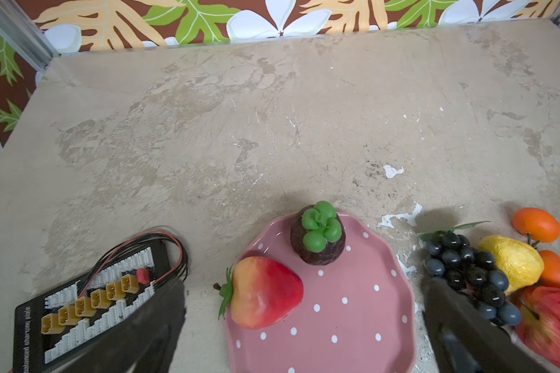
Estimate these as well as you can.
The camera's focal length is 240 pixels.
[request] How far apart are the jaw tips and the green-topped mangosteen?
[reply] 148 mm
